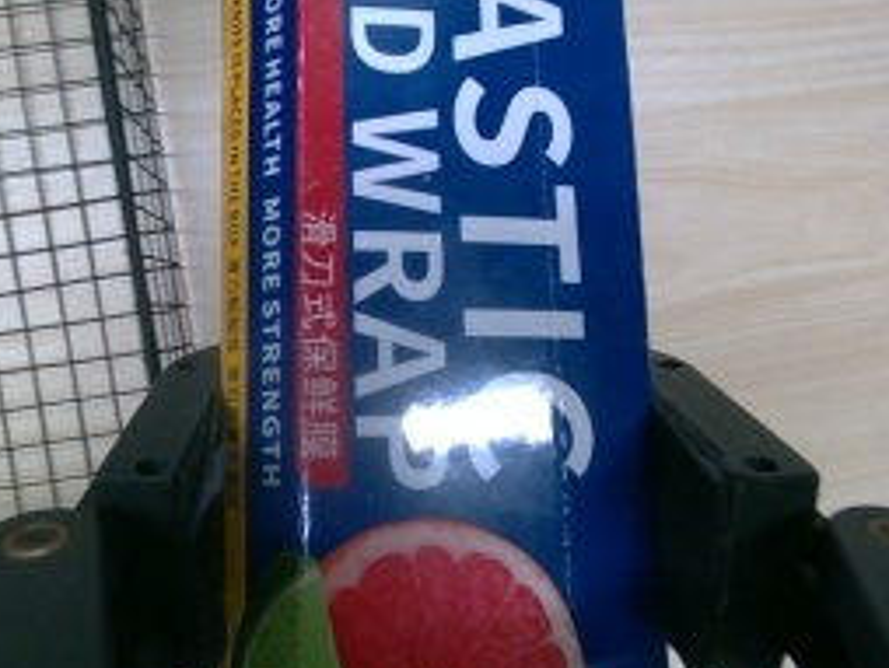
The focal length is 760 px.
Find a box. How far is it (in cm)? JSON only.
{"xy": [449, 641], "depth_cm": 7.6}
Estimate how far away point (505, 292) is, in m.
0.084
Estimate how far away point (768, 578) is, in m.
0.072
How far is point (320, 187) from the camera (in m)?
0.084
